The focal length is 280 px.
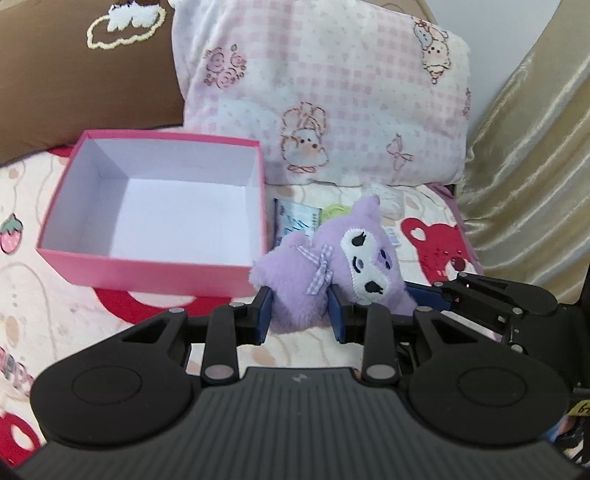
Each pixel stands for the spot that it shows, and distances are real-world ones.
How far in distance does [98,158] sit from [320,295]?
42.7 centimetres

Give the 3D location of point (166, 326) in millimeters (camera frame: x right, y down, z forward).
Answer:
(-43, 32, 78)

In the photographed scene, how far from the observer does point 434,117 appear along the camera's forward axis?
20.25 inches

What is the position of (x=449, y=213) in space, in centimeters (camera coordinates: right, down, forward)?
(37.0, -3.5, 60.3)

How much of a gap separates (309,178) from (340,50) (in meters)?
0.248

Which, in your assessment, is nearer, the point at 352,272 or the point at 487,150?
the point at 352,272

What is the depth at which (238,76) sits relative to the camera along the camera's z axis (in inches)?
15.32

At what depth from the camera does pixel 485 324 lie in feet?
0.471

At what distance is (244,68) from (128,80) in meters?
0.212

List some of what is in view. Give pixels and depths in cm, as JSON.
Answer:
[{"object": "open pink box", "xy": [148, 275], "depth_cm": 28.5}, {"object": "pink checked pillow", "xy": [332, 92], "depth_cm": 44.8}, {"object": "purple plush toy", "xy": [332, 266], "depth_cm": 15.9}]

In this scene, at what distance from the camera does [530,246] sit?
2.028ft

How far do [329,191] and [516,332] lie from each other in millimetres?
444

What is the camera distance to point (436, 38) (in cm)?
43.4

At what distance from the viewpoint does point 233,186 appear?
47.2 centimetres

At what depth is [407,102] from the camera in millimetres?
488

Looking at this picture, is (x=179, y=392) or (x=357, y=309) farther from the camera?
(x=357, y=309)

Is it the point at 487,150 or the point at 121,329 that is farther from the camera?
the point at 487,150

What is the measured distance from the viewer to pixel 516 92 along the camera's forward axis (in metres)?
0.628
